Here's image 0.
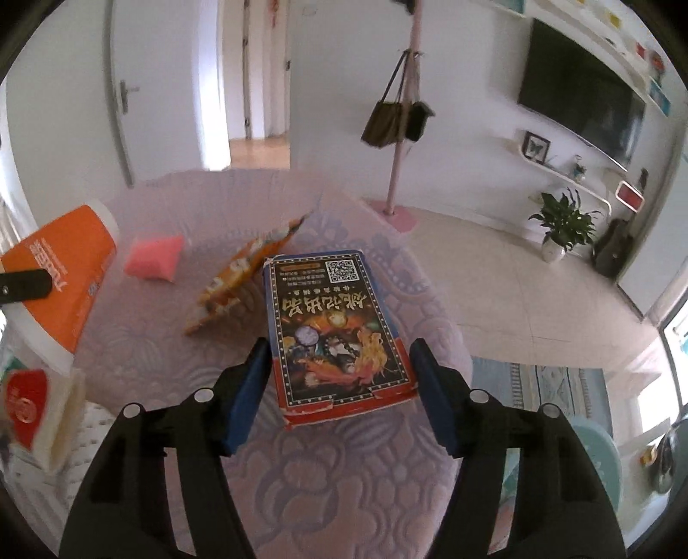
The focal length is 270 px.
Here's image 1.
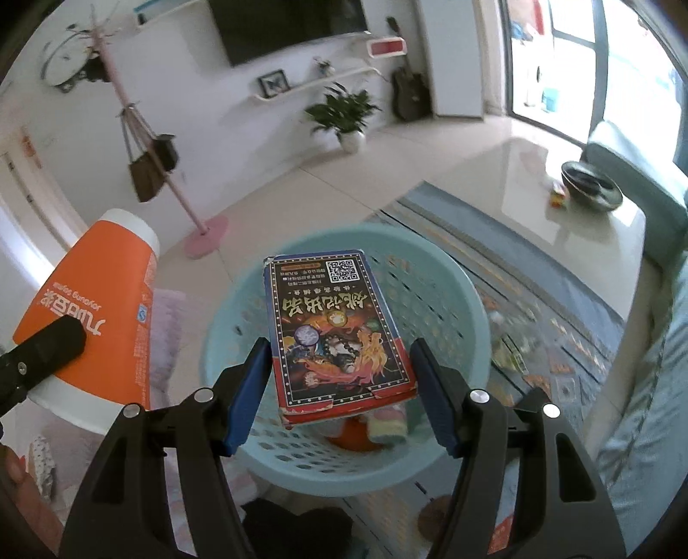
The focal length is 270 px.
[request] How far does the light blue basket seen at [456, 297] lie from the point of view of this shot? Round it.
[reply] 8 inches.
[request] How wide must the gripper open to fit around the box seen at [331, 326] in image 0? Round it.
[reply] 2 inches.
